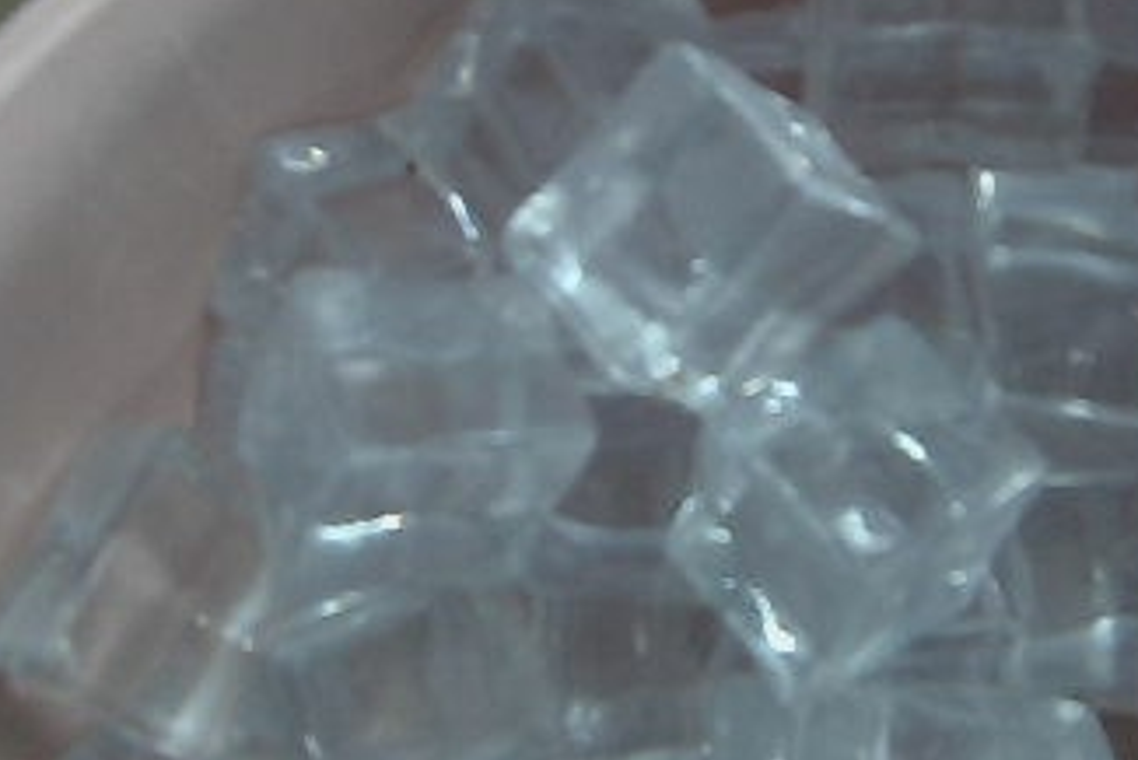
true width of the ice at <709, 229>:
0.027 meters
depth at the ice at <709, 229>:
0.136 meters
